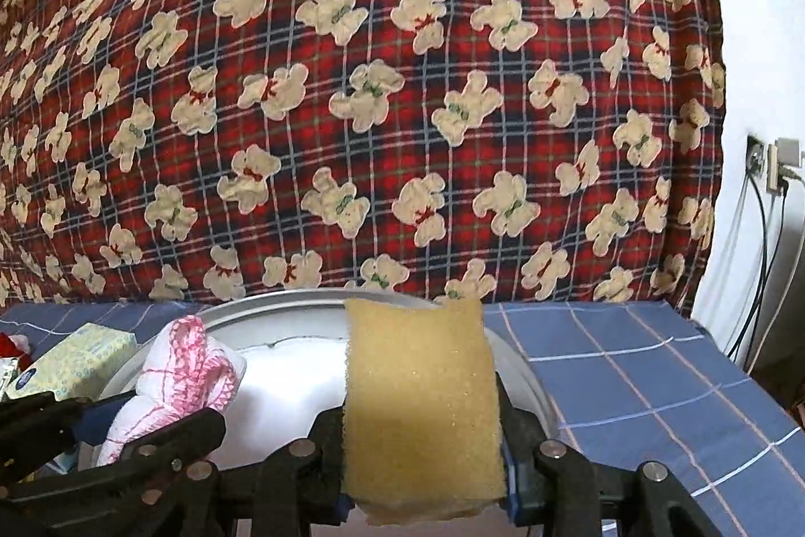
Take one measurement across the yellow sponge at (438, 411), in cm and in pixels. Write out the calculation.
Real size ≈ 4.1 cm
Edges: (343, 411), (500, 411)
Size in the image = 500 - 343 = 157 px
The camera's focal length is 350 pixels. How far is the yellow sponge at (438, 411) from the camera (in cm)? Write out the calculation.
Depth = focal length · real size / size in the image = 350 · 4.1 / 157 = 9.1 cm
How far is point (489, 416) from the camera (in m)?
0.086
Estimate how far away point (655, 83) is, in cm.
32.2
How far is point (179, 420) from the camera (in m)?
0.104
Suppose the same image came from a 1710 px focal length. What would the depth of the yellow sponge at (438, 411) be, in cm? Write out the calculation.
Depth = focal length · real size / size in the image = 1710 · 4.1 / 157 = 44.7 cm
